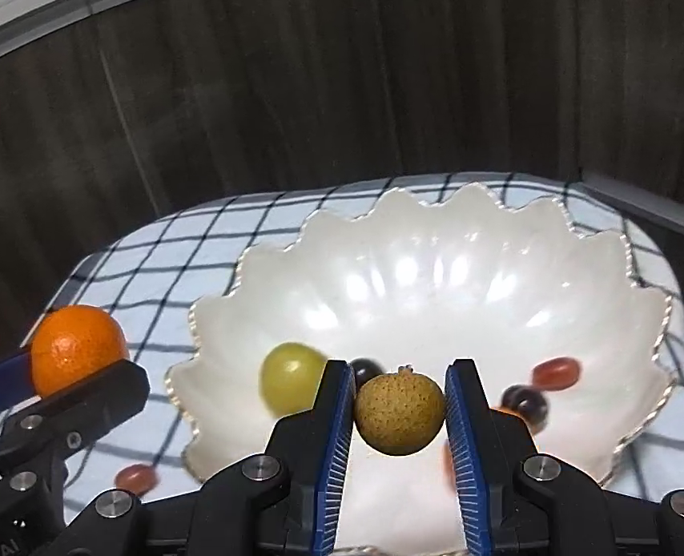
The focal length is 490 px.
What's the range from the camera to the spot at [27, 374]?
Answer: About 0.154 m.
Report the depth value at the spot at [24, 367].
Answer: About 0.153 m.
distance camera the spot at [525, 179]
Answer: About 0.470 m.
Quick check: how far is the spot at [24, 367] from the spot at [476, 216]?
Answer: About 0.308 m.
